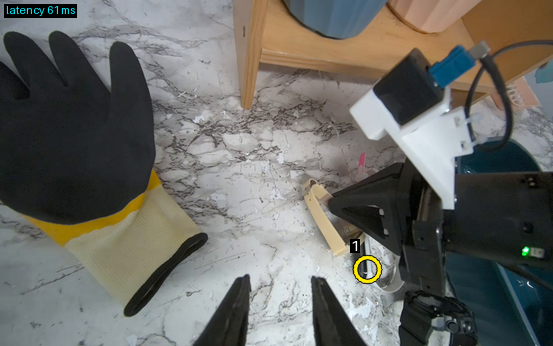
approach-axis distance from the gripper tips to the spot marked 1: 2.9 inches
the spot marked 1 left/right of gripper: right
